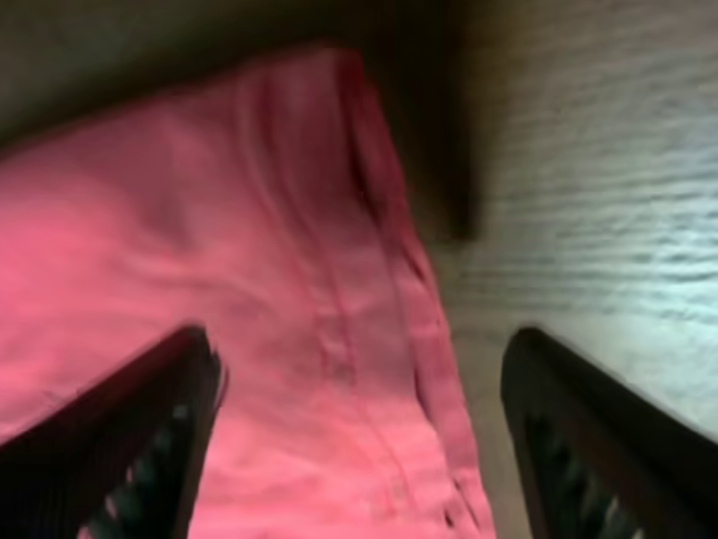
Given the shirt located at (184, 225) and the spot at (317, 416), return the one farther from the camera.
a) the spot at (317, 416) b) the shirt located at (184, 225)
a)
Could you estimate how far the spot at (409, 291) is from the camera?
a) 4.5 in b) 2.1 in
a)
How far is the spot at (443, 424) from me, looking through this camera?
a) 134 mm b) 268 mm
a)
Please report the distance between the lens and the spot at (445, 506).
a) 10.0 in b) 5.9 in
b)
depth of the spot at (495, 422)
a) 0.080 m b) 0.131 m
b)
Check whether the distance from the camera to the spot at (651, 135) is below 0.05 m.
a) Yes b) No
b)
